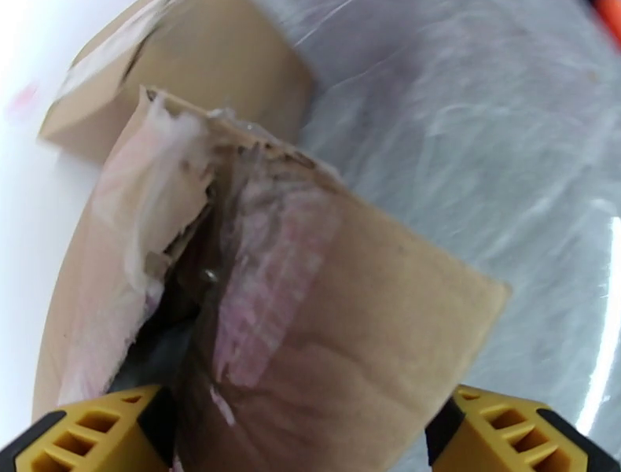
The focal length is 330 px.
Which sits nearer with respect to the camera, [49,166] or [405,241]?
[405,241]

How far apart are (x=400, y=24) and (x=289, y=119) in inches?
5.99

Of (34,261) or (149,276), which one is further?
(34,261)

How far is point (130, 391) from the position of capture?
0.076 metres

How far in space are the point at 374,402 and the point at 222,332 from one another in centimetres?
3.9

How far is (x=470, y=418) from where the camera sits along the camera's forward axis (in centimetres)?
6.5

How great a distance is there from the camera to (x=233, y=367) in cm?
7.2

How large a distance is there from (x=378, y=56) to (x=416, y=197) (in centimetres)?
14.4

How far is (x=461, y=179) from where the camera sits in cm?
20.8

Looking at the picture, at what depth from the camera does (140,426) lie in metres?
0.064

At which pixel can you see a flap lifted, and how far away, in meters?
(334, 310), 0.065 meters

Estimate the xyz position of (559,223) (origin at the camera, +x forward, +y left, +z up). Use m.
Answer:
(0.168, -0.163, 0.009)

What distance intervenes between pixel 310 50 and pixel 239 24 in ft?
0.420

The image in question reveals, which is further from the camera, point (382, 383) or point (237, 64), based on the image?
point (237, 64)

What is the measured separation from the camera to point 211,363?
0.076 m

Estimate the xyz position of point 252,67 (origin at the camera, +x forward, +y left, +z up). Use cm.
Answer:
(21.5, 4.1, 12.2)

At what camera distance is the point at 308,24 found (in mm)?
320

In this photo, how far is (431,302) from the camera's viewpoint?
0.191 ft
